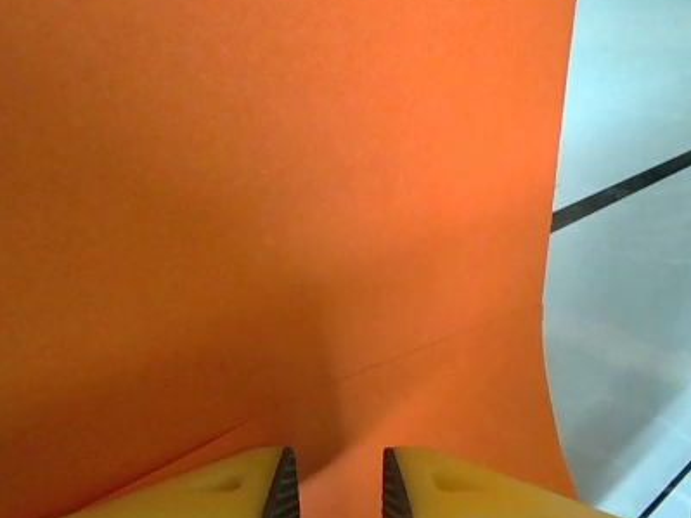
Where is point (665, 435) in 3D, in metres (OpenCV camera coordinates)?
(0.089, 0.049, 0.194)

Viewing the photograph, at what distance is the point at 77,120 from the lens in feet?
0.216

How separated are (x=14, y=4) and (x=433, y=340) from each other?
0.252 feet

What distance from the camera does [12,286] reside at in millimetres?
65

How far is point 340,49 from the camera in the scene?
86 mm

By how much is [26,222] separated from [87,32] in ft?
0.063

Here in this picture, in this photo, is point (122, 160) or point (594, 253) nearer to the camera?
point (122, 160)

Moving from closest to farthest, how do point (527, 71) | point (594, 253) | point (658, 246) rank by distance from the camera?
point (527, 71) < point (594, 253) < point (658, 246)

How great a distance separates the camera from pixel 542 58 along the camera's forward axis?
11.5cm

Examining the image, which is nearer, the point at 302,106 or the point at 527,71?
the point at 302,106

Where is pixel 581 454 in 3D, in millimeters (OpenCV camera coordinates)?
(54, 45, 160)

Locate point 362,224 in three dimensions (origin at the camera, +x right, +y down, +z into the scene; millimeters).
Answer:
(2, -5, 95)

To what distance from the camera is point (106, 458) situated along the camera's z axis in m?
0.077

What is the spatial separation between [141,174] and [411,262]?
46 mm

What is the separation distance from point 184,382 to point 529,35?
0.251 feet

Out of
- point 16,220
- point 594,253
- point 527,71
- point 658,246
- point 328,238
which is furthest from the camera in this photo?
point 658,246

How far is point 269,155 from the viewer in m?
0.082

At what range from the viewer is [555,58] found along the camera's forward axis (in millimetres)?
117

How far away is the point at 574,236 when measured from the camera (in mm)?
136

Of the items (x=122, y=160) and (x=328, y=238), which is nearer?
(x=122, y=160)

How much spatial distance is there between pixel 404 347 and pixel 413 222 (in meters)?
0.020

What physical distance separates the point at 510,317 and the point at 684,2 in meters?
0.082

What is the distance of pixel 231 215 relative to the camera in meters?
0.081
